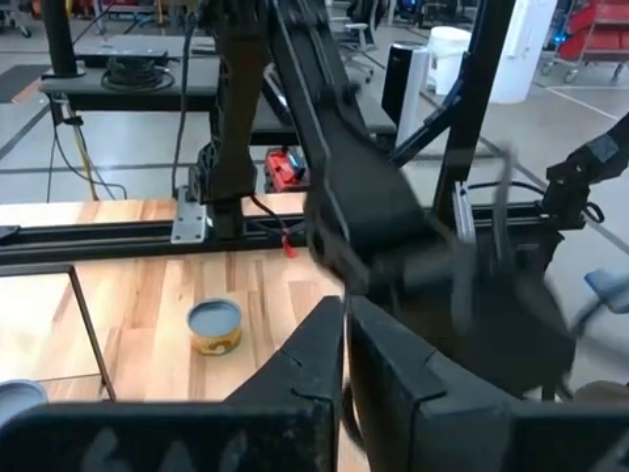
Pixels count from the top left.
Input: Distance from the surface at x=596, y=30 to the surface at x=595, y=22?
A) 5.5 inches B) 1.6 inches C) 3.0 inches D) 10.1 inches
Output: A
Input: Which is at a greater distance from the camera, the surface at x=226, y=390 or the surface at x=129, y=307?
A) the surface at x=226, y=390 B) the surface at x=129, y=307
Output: B
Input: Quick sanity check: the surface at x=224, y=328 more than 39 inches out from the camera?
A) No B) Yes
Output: A
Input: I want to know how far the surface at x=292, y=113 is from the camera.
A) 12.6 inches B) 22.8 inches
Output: A
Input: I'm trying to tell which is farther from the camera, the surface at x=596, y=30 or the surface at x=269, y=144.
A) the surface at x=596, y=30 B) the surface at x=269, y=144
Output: A
